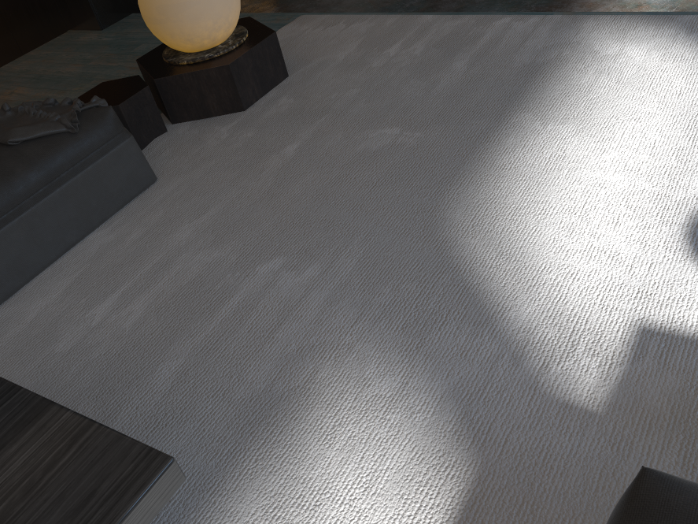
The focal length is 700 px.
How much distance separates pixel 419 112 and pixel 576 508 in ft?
6.01

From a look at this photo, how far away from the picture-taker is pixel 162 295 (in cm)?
224

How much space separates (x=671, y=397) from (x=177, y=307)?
1410 mm

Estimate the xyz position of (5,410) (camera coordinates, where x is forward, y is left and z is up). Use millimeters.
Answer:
(1511, 734, -316)

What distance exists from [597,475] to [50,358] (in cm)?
157

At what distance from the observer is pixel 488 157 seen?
2459 mm

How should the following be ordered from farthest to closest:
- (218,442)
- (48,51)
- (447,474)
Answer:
(48,51)
(218,442)
(447,474)

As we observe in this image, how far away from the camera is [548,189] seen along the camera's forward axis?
223 centimetres

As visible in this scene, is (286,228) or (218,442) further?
(286,228)

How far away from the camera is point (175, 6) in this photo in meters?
3.03

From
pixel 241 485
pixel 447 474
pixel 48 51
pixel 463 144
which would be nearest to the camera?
pixel 447 474

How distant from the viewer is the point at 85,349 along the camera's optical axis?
6.95 ft

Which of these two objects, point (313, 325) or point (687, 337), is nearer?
point (687, 337)

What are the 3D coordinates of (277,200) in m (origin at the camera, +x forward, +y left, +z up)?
(2.55, 0.26, 0.22)

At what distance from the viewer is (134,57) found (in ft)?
13.8

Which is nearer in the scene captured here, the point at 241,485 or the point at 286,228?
the point at 241,485

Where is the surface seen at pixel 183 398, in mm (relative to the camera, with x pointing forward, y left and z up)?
(1862, 437, -360)

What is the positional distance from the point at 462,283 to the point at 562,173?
1.99ft

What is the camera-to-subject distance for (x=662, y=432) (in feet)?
4.82

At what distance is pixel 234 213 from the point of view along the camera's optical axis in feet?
8.34

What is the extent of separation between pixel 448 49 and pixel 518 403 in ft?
7.05

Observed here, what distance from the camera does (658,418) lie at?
4.92ft

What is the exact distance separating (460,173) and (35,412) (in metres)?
1.54
